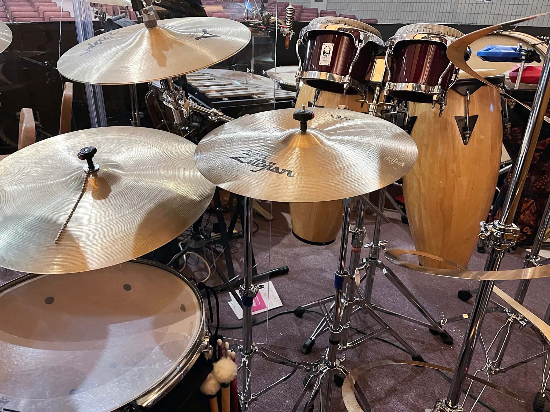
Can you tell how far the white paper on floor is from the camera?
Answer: 6.6 ft
